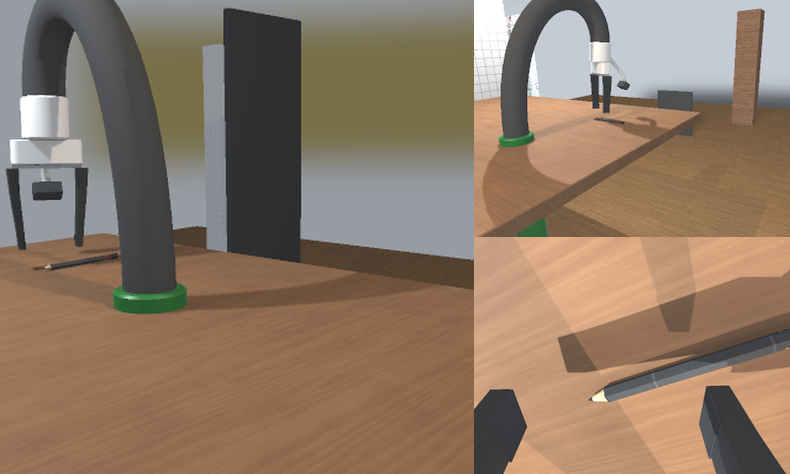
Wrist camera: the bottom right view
> Would you say the pencil at pixel (727, 357) lies more than 8 centimetres from where the camera is? Answer yes or no.
Yes.
> what is distance of the spot at (609, 437) to the camera
(Unit: cm)
17.3
> How far is the spot at (602, 426) from me, looking through this camera (cm)?
16.6
> Estimate the true distance between the pencil at pixel (727, 357) and the spot at (562, 461). (Unit: cm)
14.9
> What's the z-distance of the spot at (549, 391) from the camera (cm)?
14.6
> How far is the spot at (495, 256) from the spot at (602, 426) (cm)?
11.5
> How far from the camera would you say the spot at (495, 256) is (cm)?
10.0
